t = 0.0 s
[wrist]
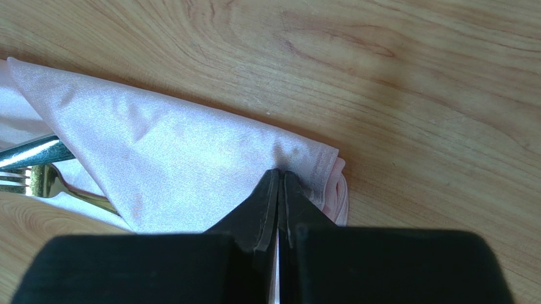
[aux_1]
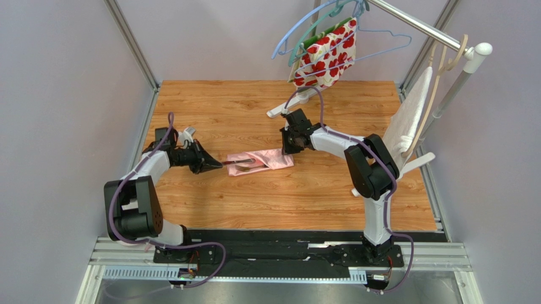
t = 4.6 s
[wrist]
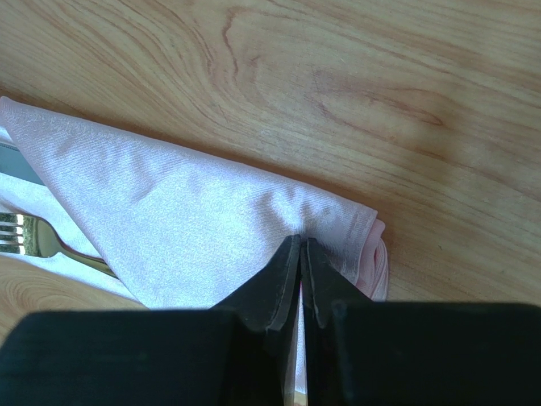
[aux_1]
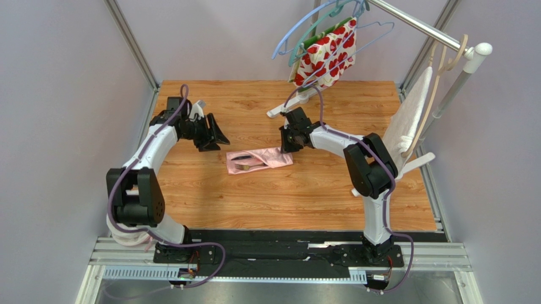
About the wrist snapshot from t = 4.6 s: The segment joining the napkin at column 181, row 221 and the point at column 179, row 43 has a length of seven centimetres.
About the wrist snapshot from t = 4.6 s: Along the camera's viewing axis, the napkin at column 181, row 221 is sixteen centimetres out.
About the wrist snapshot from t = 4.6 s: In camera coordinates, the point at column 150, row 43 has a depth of sixteen centimetres.
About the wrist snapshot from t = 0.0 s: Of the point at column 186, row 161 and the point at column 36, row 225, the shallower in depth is the point at column 186, row 161.
